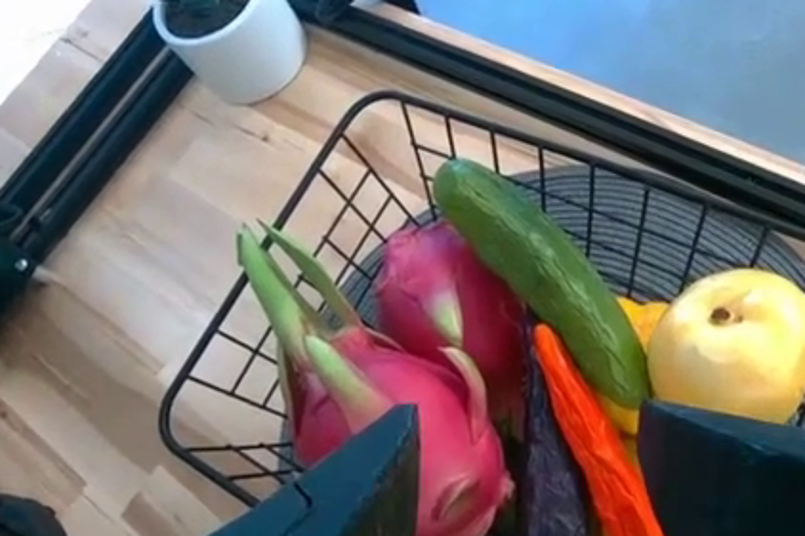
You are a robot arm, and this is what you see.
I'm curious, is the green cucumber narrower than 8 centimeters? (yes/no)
Yes.
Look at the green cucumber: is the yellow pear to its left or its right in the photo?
Right.
